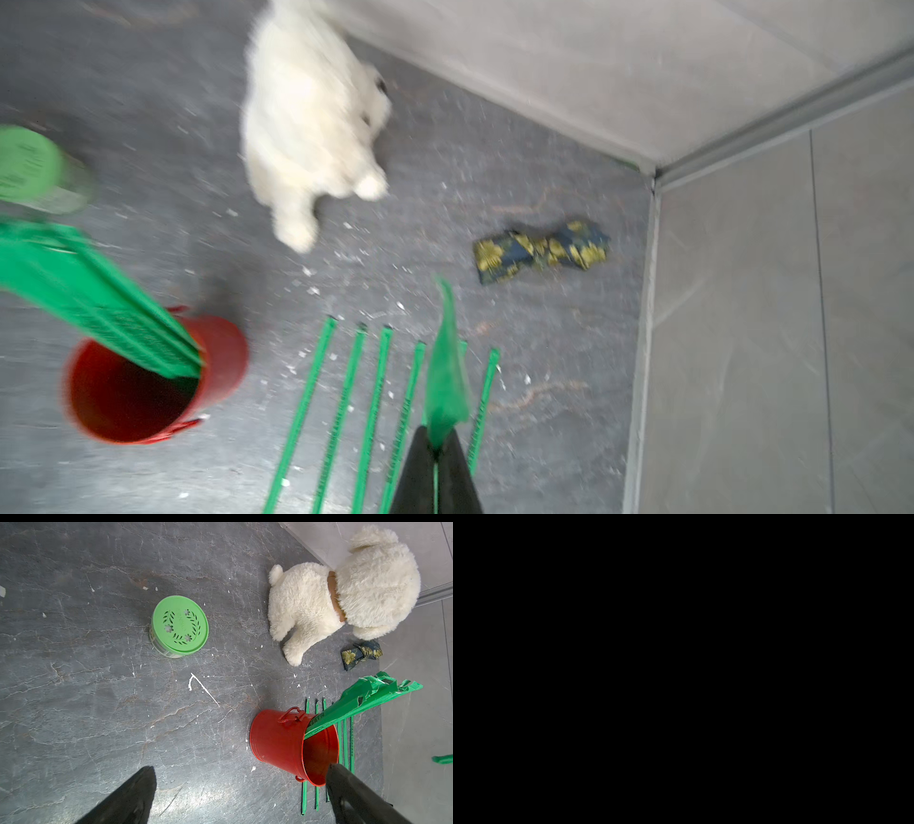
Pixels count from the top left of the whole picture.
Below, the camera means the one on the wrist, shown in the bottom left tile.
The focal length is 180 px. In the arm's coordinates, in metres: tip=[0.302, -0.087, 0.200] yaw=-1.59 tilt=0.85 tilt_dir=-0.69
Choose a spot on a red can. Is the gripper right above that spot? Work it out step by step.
Red can: pixel (285, 741)
Where the gripper would land: (163, 735)
Gap right in the picture ≈ 0.145 m
Gap up in the picture ≈ -0.012 m
Picture right, in the arm's axes = (cos(yaw), sin(yaw)) = (cos(-1.59), sin(-1.59)) = (-0.019, -1.000)
Picture up, in the arm's axes = (-sin(yaw), cos(yaw)) = (1.000, -0.019)
Move = gap right · picture right + gap up · picture up = 0.145 · (-0.019, -1.000) + (-0.012) · (1.000, -0.019) = (-0.015, -0.145) m
Target = tip + move = (0.302, -0.087) + (-0.015, -0.145) = (0.287, -0.232) m
Length of the move = √((-0.015)² + (-0.145)²) = 0.146 m
Lined up (within 0.02 m)? 0.146 ≥ 0.02, so no
